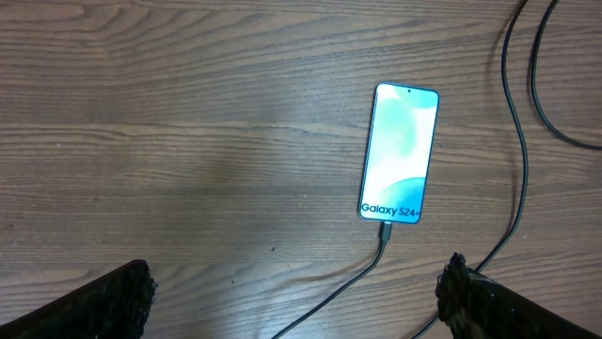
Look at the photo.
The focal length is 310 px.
Question: Give me a length estimate for the phone.
Answer: 156 millimetres.

Question: Can you tell how far the phone is from the camera?
Answer: 351 millimetres.

Question: I need the width of the phone.
Answer: 74 millimetres.

